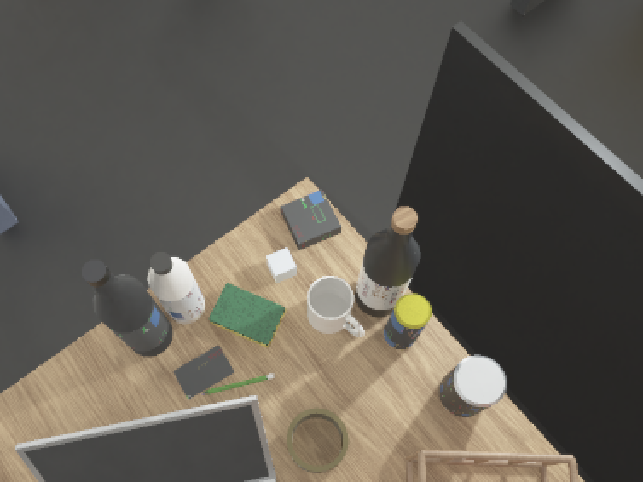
- How far from the camera would you say the card @ (203,372) is? [centimetres]
- 99.3cm
- From where this photo was taken, how far away is point (323,327)? [centimetres]
- 99.8cm
- the depth at the bottle @ (176,288)? [centimetres]
- 88.9cm
